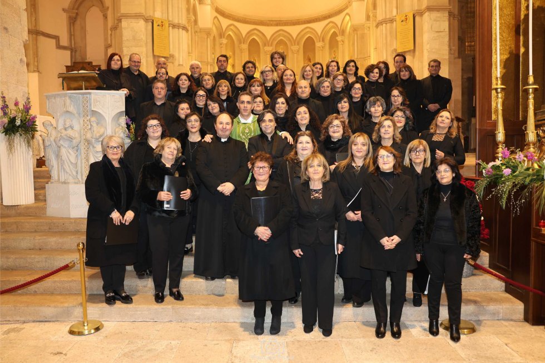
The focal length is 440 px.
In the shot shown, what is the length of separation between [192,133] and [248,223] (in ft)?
5.54

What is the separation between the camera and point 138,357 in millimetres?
3803

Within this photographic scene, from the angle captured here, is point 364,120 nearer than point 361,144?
No

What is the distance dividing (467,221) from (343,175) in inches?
48.9

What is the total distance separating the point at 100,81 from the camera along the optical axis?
6629mm

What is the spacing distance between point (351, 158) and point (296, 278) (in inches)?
54.0

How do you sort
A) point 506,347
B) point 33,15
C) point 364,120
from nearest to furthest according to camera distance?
point 506,347 → point 364,120 → point 33,15

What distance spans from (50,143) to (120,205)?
2617mm

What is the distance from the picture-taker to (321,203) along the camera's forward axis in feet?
13.6

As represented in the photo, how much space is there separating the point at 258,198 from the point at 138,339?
176 centimetres

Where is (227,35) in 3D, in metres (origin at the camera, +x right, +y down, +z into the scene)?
(-2.13, -6.97, 21.02)

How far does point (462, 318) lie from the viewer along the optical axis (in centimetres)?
457

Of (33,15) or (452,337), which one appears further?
(33,15)

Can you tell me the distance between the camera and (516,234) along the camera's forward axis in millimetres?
4781

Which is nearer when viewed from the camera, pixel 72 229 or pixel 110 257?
pixel 110 257

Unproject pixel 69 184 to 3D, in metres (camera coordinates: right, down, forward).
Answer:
(-2.94, 0.04, 6.40)

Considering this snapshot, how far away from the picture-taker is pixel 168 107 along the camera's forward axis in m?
6.32

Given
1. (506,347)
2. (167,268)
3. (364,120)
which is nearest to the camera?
(506,347)

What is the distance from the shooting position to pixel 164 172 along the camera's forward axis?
4633 millimetres

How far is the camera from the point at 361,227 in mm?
4430

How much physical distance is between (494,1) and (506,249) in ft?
10.4

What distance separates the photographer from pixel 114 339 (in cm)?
417

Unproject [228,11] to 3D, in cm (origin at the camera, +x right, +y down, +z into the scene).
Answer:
(-203, -792, 2055)
